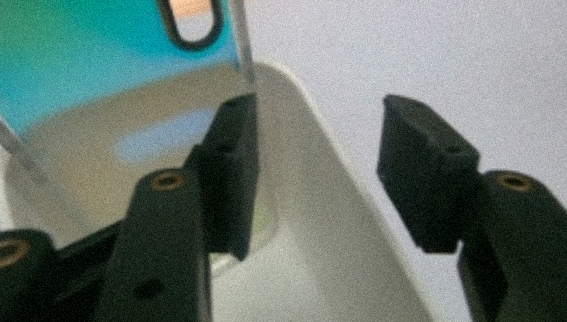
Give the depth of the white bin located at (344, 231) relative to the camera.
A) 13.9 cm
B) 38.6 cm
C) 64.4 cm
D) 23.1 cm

A)

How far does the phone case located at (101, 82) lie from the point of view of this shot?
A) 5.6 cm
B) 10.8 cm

B)

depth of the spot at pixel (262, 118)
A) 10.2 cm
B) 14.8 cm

B)

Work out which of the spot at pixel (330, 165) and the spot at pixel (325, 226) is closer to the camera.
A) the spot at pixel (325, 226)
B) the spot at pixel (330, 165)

B)

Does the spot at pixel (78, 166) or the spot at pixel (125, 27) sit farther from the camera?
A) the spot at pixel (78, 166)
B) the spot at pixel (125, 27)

A)

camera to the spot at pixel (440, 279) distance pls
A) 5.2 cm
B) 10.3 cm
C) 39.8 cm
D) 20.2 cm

D)

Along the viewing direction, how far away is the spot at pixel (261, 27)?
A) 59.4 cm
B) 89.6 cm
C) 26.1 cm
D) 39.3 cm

C)

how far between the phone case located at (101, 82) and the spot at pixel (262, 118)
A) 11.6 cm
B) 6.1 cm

B)

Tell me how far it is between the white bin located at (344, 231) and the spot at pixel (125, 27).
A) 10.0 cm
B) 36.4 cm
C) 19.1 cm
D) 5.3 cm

A)

